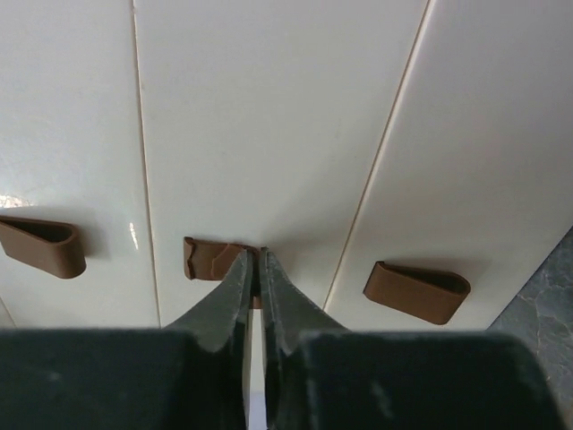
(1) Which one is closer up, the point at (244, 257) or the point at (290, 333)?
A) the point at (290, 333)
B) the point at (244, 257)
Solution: A
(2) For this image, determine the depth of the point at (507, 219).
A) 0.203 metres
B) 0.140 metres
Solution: B
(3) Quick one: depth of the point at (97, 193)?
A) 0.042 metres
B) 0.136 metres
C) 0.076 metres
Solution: B
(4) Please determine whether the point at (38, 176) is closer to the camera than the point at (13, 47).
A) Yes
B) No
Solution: B
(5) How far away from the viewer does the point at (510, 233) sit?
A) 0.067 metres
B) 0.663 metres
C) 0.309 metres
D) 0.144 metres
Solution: D
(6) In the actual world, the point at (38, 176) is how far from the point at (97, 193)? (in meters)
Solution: 0.021 metres
